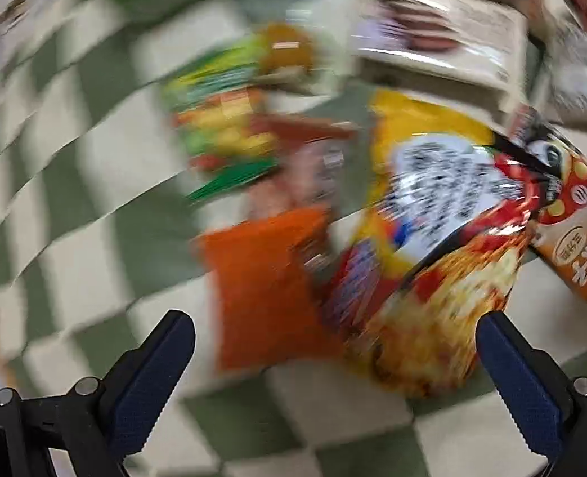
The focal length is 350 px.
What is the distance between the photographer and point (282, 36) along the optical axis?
0.604 feet

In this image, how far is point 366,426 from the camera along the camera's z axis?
170 millimetres

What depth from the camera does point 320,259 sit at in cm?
18.9

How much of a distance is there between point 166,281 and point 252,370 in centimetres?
7.6

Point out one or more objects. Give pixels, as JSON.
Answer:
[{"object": "big yellow-red bag", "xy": [433, 234]}]

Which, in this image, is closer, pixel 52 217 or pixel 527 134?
pixel 527 134

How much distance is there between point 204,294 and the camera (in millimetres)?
205

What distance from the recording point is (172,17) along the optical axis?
200 millimetres

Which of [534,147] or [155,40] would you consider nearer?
[534,147]

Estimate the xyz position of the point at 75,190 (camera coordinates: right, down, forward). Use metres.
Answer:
(-0.168, -0.032, 0.223)

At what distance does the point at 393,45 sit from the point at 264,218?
0.123 metres

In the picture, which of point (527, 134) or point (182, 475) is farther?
point (182, 475)

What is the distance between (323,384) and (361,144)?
13.5 cm

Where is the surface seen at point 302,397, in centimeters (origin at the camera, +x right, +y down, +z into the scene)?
(0.3, 9.1, 18.3)

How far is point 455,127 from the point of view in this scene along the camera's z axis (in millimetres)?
161

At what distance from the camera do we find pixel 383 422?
0.167 m

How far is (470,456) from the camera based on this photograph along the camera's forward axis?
0.480 ft

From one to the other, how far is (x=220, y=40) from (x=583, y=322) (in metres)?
0.275
